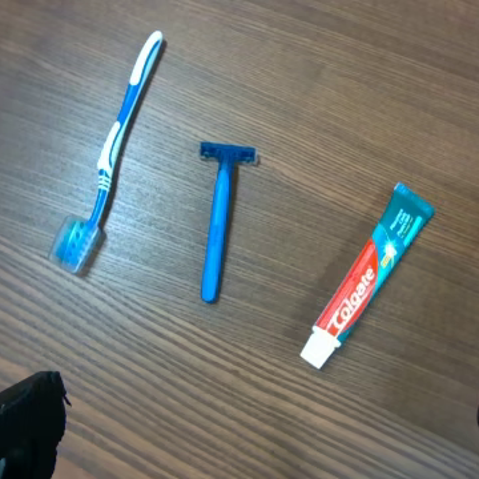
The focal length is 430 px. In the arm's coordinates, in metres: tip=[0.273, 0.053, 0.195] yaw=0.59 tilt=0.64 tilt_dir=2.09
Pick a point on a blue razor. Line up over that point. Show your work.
Blue razor: at (217, 218)
Spot straight below the gripper: (255, 344)
Error right in the picture ≈ -0.028 m
Error up in the picture ≈ 0.085 m
Picture right, in the arm's axes = (cos(yaw), sin(yaw)) = (cos(0.59), sin(0.59)) = (0.831, 0.556)
Picture up, in the arm's axes = (-sin(yaw), cos(yaw)) = (-0.556, 0.831)
Move = error right × picture right + error up × picture up = -0.028 × (0.831, 0.556) + 0.085 × (-0.556, 0.831) = (-0.071, 0.055) m
Goal = tip + move = (0.273, 0.053) + (-0.071, 0.055) = (0.202, 0.108) m
Length of the move = √((-0.071)² + 0.055²) = 0.090 m
Lined up before the move (within 0.02 m)? 0.090 ≥ 0.02, so no
